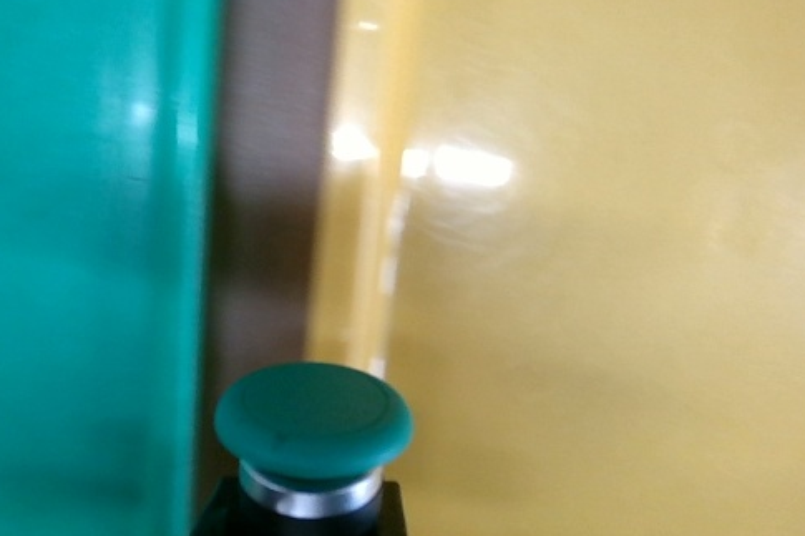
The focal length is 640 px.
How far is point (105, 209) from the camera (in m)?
0.206
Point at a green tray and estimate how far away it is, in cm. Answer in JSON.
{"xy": [20, 35], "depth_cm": 19.7}
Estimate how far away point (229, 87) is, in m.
0.202
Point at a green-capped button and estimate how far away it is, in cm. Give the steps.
Position in the image: (307, 420)
Opposite edges: (216, 420), (410, 420)
Size in pixels = 410 - 216 = 194 px
Physical size ≈ 3.9 cm
Distance from the camera = focal length * physical size / size in pixels = 640 * 3.9 / 194 = 12.9 cm
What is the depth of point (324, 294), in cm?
21.3
